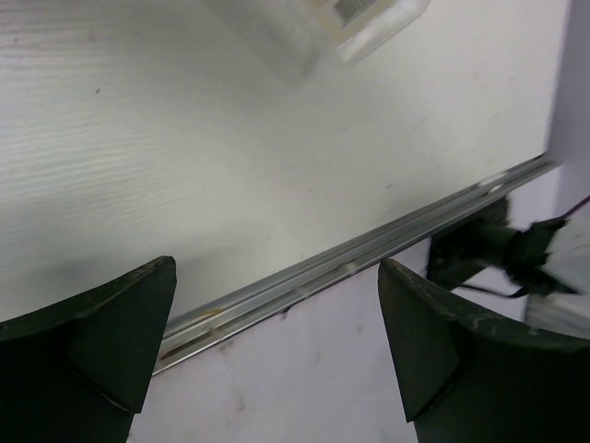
- Which sits in front relative to the camera, the spot at (537, 21) or the spot at (108, 343)?
- The spot at (108, 343)
- Give me the depth of the spot at (223, 418). Give it in metres.
- 0.340 metres
- how far away is the spot at (564, 186) from the camera in this shot
Give it in metres.
- 0.661 metres
